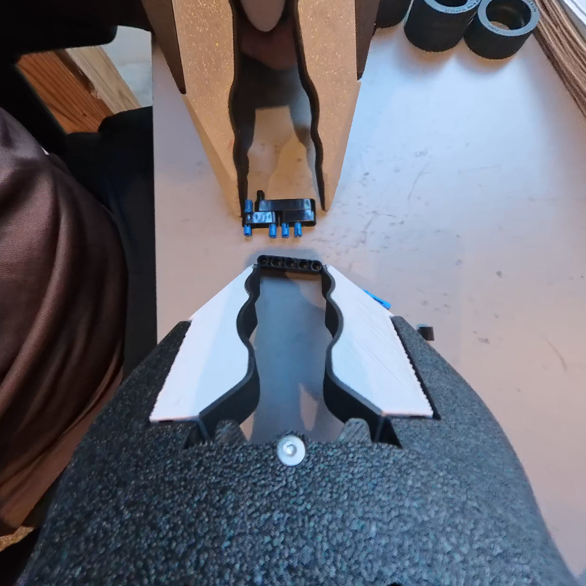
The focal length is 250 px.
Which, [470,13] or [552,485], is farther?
[470,13]

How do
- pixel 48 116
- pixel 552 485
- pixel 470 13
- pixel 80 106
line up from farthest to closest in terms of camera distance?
pixel 80 106 → pixel 48 116 → pixel 470 13 → pixel 552 485

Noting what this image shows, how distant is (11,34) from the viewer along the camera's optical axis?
22.3cm

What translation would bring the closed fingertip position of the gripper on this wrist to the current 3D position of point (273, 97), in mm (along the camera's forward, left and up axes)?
(29, 14, 131)

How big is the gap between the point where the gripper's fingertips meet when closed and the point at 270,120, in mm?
115

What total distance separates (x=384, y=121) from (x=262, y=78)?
3.81 inches

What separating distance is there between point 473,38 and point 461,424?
26.3cm

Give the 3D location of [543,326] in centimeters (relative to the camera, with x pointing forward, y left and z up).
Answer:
(14.3, -14.6, -1.9)

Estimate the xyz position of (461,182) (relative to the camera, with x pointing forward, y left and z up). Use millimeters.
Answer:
(163, -112, 73)

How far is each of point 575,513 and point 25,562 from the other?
50.4 centimetres

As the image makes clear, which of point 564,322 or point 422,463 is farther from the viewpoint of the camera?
point 564,322

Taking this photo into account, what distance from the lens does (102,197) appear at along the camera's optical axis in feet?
0.878

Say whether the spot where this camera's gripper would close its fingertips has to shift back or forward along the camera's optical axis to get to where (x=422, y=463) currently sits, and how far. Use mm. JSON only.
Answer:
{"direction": "back", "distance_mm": 103}

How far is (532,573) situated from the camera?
38mm

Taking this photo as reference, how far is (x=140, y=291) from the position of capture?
24.4 cm

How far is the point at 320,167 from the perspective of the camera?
139mm

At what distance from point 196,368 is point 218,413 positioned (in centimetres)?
1.6

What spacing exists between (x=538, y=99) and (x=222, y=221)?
0.238 metres

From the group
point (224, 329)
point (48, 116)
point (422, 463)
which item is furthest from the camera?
point (48, 116)

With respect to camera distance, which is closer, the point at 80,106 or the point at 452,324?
the point at 452,324

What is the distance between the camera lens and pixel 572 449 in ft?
0.427

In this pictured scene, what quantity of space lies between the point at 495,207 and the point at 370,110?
0.109 meters

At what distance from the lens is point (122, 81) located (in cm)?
75.5

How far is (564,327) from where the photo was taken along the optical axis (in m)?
0.143

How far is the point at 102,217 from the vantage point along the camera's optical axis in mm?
247

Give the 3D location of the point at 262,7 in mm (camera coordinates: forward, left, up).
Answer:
(123, 15, 143)

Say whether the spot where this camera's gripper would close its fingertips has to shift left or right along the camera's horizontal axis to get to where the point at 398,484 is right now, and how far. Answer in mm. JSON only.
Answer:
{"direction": "right", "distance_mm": 21}
